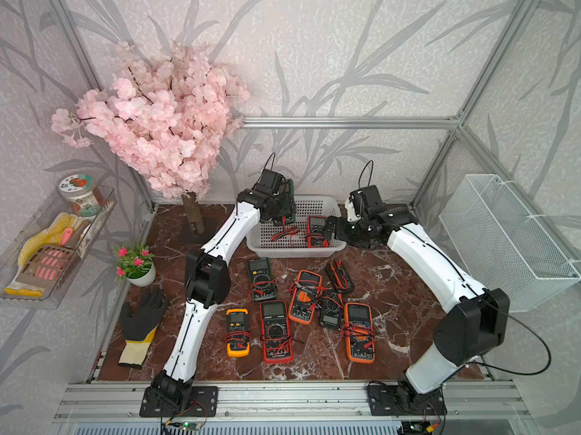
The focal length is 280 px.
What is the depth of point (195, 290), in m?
0.64
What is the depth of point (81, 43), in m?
0.78
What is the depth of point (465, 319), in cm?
43.2
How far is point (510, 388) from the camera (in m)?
0.79
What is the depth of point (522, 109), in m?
0.76
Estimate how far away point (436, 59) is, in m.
0.83
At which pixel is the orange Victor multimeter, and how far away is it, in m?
(307, 285), 0.916 m
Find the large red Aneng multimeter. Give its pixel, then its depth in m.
(277, 344), 0.810 m
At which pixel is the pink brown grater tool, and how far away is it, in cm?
(45, 268), 60.9 cm
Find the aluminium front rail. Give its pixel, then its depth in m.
(462, 401), 0.768 m
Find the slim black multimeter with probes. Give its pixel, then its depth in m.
(340, 278), 0.950 m
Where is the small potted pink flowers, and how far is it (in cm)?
(137, 265), 87.7 cm
